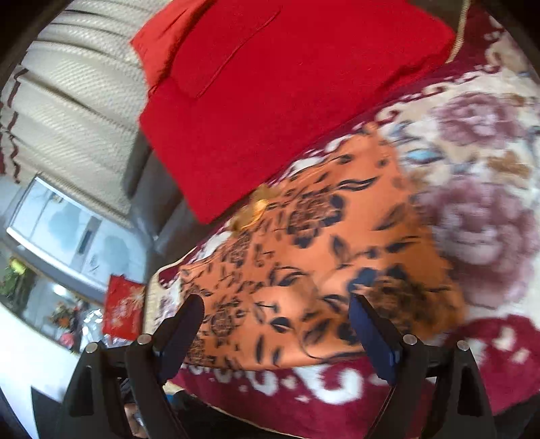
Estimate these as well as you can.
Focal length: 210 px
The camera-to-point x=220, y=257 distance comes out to 34.9 cm.
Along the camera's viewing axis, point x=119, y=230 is 109.0 cm out.
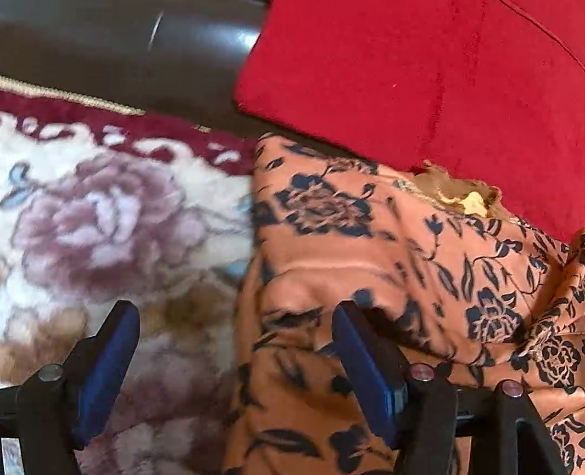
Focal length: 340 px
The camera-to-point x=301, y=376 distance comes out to 15.1 cm.
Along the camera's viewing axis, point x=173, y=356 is 16.3 cm out.
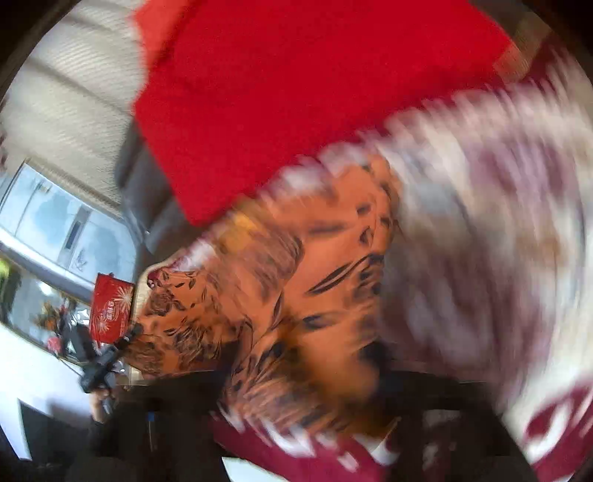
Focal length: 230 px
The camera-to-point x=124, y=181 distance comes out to 72.0 cm.
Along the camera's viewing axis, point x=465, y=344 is 12.0 cm out.
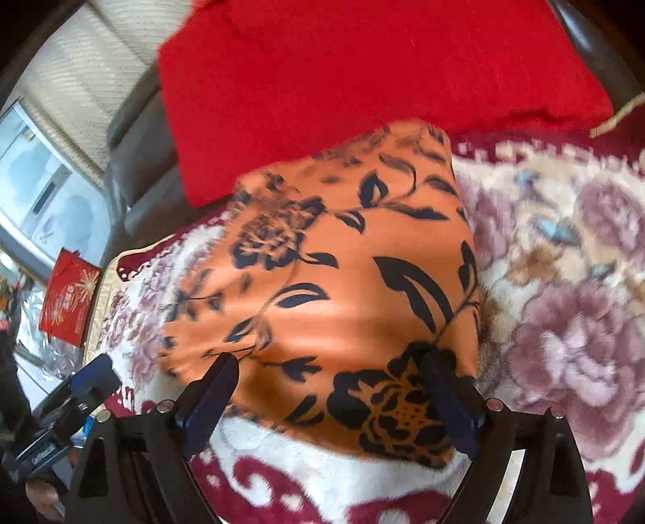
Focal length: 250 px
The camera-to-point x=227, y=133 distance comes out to 32.6 cm.
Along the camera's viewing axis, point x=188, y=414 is 6.5 cm out.
